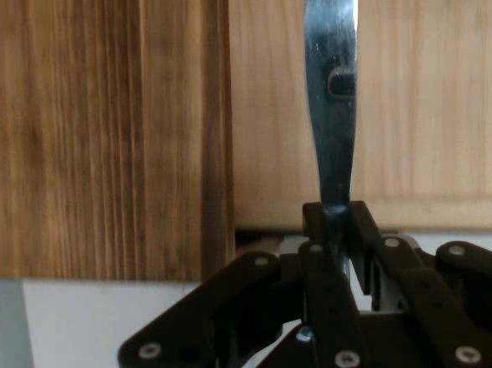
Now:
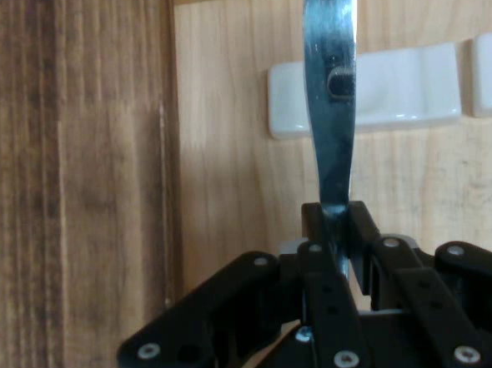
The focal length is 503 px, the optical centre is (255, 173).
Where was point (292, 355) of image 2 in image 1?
on the gripper
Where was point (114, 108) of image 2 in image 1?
out of view
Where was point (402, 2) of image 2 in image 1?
out of view
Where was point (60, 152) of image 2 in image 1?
out of view
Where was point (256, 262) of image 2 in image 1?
on the gripper
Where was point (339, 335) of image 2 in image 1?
on the gripper
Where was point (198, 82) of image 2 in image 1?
out of view
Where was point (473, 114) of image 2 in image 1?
out of view
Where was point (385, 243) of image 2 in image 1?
on the gripper
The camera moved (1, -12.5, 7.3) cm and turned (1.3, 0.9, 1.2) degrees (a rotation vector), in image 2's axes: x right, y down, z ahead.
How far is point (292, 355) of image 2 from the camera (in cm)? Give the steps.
Same point in image 1: it moves with the camera, so can't triangulate
Depth by eye ≈ 10.6 cm
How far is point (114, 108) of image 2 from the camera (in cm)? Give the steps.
Same point in image 1: out of view, so can't triangulate
Depth by eye ≈ 21.6 cm
